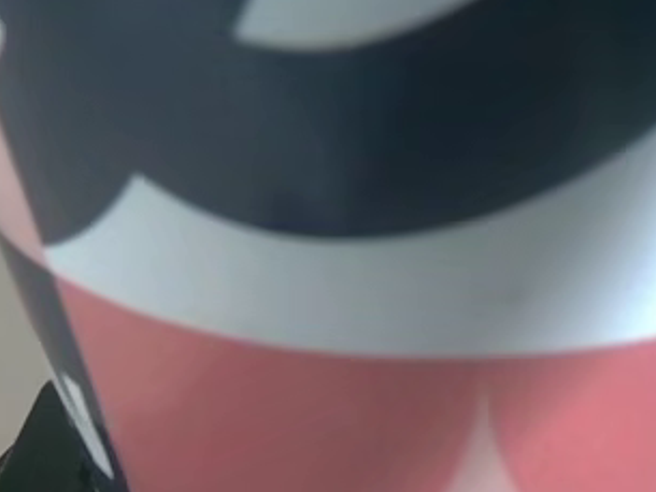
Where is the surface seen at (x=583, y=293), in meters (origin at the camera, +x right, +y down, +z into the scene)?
(0.015, 0.003, 0.048)

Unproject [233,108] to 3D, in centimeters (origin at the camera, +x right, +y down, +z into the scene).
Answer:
(-0.5, -0.7, 4.4)

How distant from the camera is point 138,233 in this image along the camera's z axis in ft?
0.17

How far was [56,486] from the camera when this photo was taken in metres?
0.06

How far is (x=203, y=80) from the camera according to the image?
44 millimetres

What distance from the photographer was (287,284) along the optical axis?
0.05 meters

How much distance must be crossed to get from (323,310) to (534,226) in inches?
0.51

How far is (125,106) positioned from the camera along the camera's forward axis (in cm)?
4.7

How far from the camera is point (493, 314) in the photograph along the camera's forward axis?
0.159ft

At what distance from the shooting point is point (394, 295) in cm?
4.8

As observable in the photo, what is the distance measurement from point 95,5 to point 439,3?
0.02 m

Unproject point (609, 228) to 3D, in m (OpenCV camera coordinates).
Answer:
(0.015, -0.001, 0.045)

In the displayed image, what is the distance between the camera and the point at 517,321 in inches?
1.92

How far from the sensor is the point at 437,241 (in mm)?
46
